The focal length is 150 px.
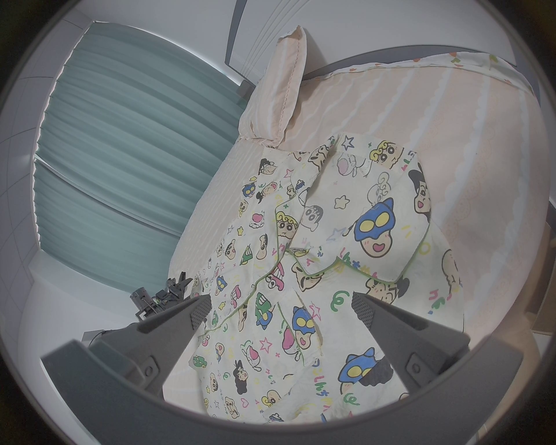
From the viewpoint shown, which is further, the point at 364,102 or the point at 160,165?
the point at 160,165

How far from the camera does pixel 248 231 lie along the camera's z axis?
337mm

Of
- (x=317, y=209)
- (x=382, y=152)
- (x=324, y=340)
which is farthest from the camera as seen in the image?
(x=317, y=209)

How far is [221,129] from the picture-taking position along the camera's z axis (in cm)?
131.4

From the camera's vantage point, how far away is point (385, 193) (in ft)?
0.48

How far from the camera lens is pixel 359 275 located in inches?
5.20

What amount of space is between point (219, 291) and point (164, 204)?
1.60 metres

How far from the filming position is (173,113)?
103.4 cm

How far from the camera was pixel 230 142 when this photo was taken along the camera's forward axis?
4.642 ft

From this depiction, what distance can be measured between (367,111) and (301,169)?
0.586 feet

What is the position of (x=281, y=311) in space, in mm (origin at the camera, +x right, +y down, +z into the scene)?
(6, 123, 193)

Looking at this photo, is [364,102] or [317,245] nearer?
[317,245]

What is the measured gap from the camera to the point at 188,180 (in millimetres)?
1413

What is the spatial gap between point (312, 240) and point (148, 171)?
177.7 centimetres

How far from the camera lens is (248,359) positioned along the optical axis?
0.20 m

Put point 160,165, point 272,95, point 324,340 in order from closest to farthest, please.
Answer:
point 324,340 → point 272,95 → point 160,165

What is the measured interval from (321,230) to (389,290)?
0.11 meters

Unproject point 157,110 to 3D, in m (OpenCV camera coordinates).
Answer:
(-1.121, -1.048, 0.947)

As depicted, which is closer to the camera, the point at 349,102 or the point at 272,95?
the point at 349,102

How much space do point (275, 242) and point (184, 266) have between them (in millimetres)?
804

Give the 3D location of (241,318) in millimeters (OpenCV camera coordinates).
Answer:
(-68, 177, 246)

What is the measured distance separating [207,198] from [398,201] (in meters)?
1.08

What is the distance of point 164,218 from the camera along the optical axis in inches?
58.26
